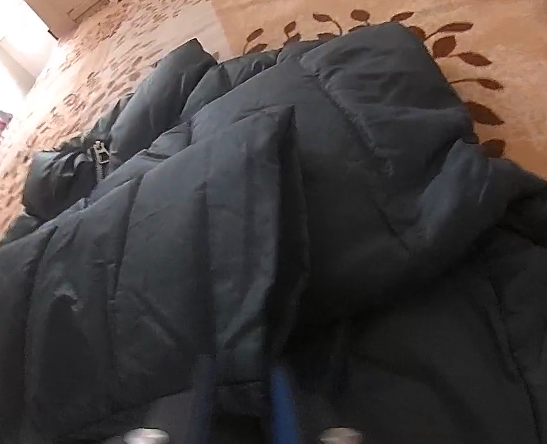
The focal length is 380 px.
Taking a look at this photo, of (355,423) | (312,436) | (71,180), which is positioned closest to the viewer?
(312,436)

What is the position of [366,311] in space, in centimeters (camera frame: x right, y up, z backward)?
(3.8, -3.5, -14.8)

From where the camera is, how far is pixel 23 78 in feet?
9.12

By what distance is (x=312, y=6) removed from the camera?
38.7 centimetres

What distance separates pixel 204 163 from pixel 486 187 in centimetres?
12.6

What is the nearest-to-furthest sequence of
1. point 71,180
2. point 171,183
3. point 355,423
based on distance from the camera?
point 355,423, point 171,183, point 71,180

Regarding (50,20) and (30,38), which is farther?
(30,38)

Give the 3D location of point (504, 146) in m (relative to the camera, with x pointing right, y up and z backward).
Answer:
(0.135, 0.049, -0.188)

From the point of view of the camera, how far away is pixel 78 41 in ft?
3.49

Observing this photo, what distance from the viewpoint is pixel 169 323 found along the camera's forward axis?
0.472ft

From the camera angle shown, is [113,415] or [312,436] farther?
[113,415]

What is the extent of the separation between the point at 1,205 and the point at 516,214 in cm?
67.7

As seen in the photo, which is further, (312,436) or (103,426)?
(103,426)

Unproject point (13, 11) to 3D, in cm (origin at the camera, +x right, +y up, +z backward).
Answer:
(-220.7, 201.3, -238.9)

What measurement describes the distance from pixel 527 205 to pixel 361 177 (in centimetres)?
7.9

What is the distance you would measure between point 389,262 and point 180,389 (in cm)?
9.5

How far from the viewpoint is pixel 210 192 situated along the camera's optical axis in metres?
0.16

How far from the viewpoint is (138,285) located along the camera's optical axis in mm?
162

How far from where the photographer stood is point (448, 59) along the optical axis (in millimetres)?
246

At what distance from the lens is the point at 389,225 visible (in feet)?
0.48

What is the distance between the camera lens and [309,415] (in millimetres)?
83

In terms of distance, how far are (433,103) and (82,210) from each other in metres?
0.23

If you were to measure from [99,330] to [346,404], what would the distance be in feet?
0.39
